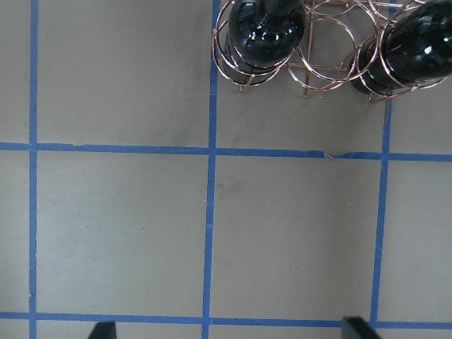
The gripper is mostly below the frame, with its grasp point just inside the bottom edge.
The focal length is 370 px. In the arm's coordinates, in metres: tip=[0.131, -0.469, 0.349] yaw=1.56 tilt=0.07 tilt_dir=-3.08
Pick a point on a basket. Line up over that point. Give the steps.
Basket: pixel (317, 47)
Where the gripper would land: (210, 227)
Gap right in the image ≈ 0.145 m
Gap up in the image ≈ 0.242 m
Image right, in the arm's axes = (cos(yaw), sin(yaw)) = (cos(1.56), sin(1.56)) = (0.011, 1.000)
Image up, in the arm's axes = (-sin(yaw), cos(yaw)) = (-1.000, 0.011)
Move = gap right × image right + gap up × image up = 0.145 × (0.011, 1.000) + 0.242 × (-1.000, 0.011) = (-0.240, 0.148) m
Target = tip + move = (0.131, -0.469) + (-0.240, 0.148) = (-0.109, -0.321) m
Length of the move = √((-0.240)² + 0.148²) = 0.282 m
Lined up before the move (within 0.02 m)? 0.282 ≥ 0.02, so no
